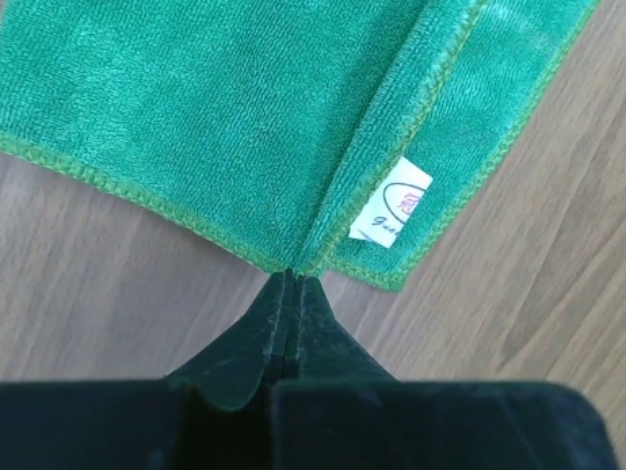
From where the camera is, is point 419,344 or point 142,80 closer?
point 142,80

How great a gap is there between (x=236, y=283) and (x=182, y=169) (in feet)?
0.15

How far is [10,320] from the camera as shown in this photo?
7.06 inches

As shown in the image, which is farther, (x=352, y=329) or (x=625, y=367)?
(x=625, y=367)

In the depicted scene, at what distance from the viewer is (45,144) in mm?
152

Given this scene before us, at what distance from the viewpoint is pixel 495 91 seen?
17.0 centimetres

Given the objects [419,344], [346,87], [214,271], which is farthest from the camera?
[419,344]

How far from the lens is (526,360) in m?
0.22

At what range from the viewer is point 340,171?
152 mm

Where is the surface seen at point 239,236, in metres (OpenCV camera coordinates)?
(-0.023, 0.000, 0.166)

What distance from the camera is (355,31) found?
15.5cm

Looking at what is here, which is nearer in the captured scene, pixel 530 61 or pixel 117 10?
pixel 117 10

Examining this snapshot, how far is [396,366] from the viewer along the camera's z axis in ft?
0.69

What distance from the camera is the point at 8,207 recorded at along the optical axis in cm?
16.7

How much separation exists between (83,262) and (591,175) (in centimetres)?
18.3

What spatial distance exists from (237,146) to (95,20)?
0.05 metres

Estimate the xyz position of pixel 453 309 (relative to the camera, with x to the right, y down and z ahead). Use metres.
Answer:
(0.054, 0.029, 0.205)

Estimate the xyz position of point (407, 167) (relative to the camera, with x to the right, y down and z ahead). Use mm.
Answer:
(29, -21, 163)

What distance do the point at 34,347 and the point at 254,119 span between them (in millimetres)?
111

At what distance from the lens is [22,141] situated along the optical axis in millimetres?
151

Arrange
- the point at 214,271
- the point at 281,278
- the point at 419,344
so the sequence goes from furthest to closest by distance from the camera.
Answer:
the point at 419,344 → the point at 214,271 → the point at 281,278

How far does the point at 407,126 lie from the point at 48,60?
4.02 inches
